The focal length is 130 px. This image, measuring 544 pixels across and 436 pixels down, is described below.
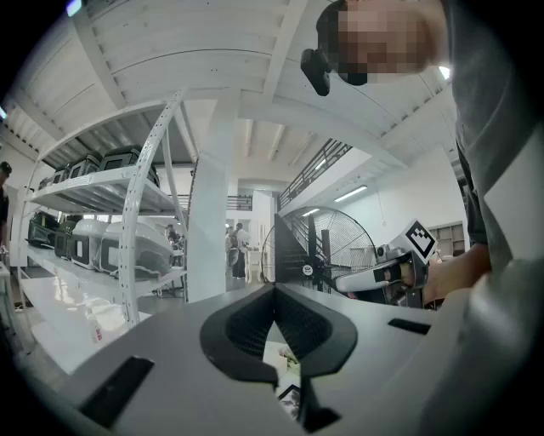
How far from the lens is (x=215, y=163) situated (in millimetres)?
802

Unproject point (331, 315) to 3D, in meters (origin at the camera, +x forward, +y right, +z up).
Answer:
(0.057, 0.033, -0.054)

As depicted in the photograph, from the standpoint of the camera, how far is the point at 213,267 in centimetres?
73.7

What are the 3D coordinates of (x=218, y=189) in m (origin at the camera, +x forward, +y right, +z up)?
(0.796, -0.352, 0.187)

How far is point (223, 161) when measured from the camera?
0.82 metres

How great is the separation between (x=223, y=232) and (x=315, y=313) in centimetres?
79.8

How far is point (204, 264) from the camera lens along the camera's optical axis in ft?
2.36

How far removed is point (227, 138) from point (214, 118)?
235 millimetres

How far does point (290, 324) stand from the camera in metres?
0.08

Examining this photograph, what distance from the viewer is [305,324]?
2.65 inches

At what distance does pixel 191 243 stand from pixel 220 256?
200 mm

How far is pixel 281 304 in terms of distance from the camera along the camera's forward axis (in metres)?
0.09

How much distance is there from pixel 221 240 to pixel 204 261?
173mm

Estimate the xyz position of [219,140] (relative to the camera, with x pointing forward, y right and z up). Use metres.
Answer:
(0.825, -0.390, 0.576)

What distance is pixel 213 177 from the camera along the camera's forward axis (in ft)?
2.60

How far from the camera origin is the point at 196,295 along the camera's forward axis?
679mm

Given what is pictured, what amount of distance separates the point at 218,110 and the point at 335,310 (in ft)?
4.36
